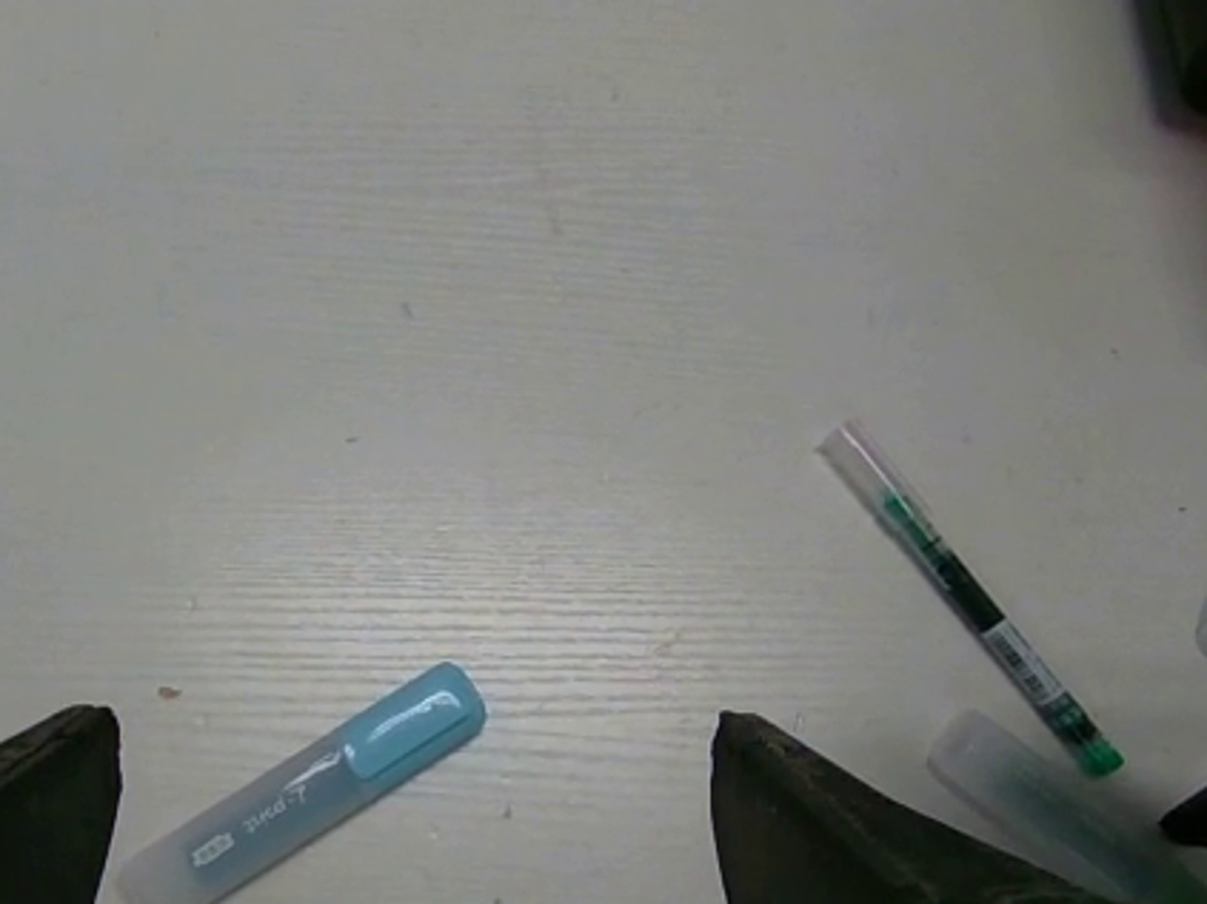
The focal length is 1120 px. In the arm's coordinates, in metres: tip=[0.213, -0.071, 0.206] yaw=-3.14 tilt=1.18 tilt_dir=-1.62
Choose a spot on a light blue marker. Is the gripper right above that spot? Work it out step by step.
Light blue marker: at (309, 799)
Spot straight below the gripper: (366, 852)
Gap right in the image ≈ -0.017 m
Gap up in the image ≈ 0.014 m
Image right, in the arm's axes = (cos(yaw), sin(yaw)) = (cos(-3.14), sin(-3.14)) = (-1.000, -0.002)
Image up, in the arm's axes = (-sin(yaw), cos(yaw)) = (0.002, -1.000)
Move = gap right × image right + gap up × image up = -0.017 × (-1.000, -0.002) + 0.014 × (0.002, -1.000) = (0.017, -0.014) m
Target = tip + move = (0.213, -0.071) + (0.017, -0.014) = (0.230, -0.085) m
Distance to move = √(0.017² + (-0.014)²) = 0.022 m
Lined up (within 0.02 m)? 0.022 ≥ 0.02, so no
